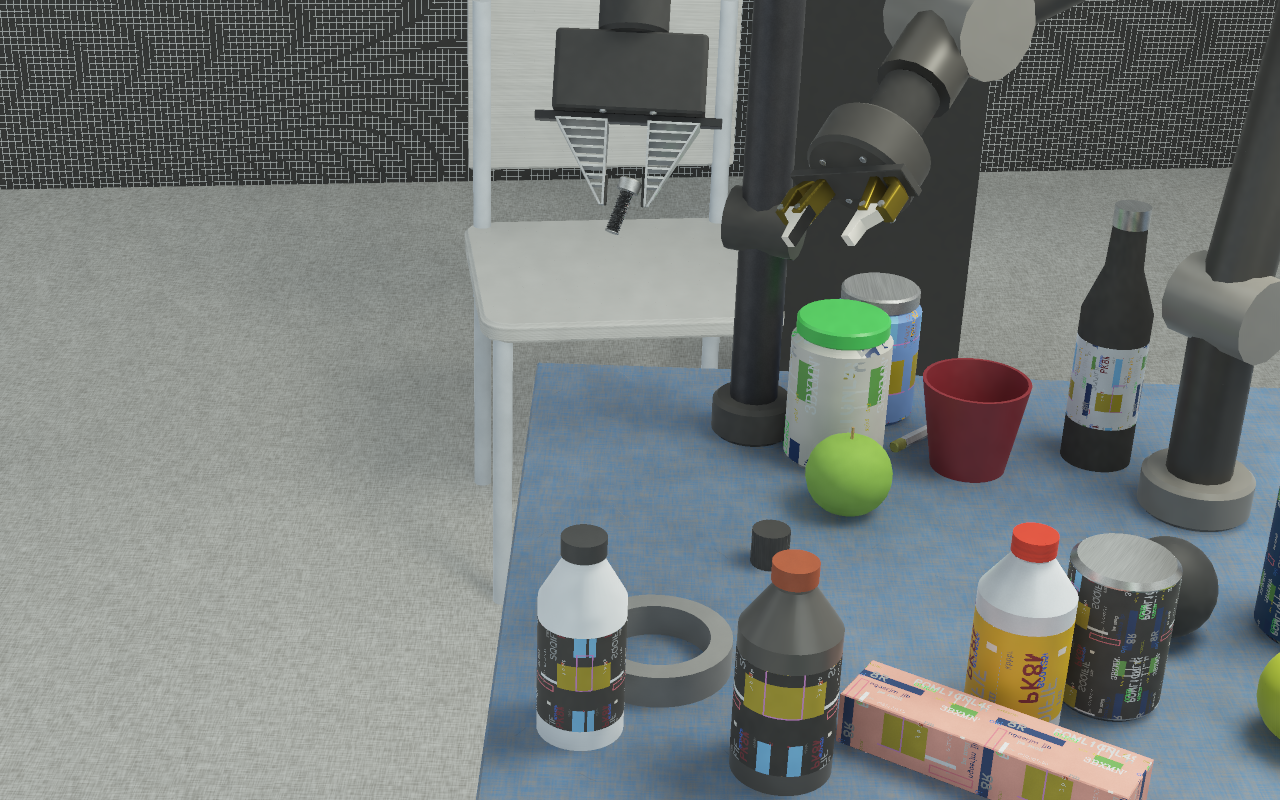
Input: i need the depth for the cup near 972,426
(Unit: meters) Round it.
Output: 1.6 m
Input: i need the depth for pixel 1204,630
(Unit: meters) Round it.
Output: 1.4 m
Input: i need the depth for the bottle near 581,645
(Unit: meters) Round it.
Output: 1.2 m
